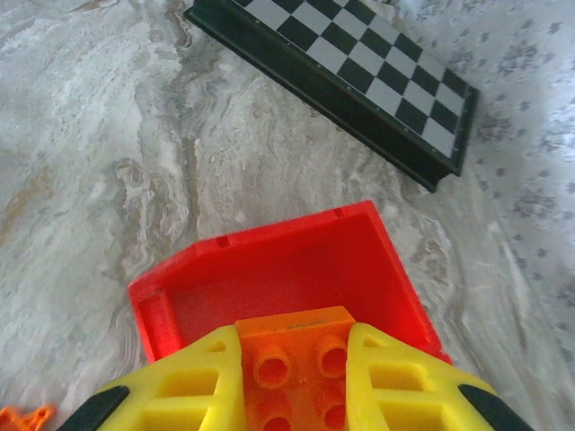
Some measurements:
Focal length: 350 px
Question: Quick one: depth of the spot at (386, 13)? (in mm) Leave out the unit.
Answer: 573

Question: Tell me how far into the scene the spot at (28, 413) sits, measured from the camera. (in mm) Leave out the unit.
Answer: 207

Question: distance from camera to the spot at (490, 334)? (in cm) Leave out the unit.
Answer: 36.8

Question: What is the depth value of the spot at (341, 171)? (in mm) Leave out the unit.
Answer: 382

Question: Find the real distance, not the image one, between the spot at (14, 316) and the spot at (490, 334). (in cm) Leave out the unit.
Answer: 42.1

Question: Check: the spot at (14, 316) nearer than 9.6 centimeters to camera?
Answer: no

